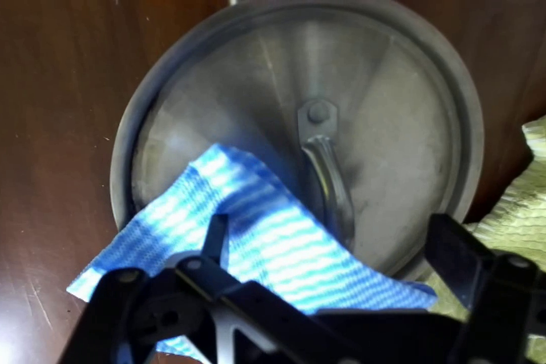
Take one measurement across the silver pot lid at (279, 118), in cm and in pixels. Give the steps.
Actual size: about 17.7 cm
Edges: (135, 94), (481, 153)
Size in pixels = sqrt((481 - 135)^2 + (153 - 94)^2) = 351 px
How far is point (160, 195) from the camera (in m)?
0.186
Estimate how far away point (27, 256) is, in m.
0.276
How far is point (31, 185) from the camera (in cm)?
25.4
